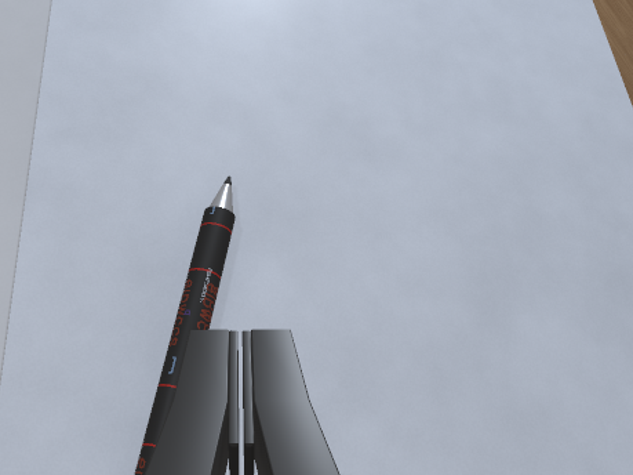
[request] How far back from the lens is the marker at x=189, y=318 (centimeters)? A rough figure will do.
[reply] 20
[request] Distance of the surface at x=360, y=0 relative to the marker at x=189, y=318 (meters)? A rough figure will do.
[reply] 0.20
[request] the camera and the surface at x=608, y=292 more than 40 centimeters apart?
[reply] no
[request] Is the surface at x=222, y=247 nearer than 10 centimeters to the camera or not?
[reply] no
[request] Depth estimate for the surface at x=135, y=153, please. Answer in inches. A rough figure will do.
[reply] 9
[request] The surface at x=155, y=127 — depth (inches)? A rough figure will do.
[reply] 10
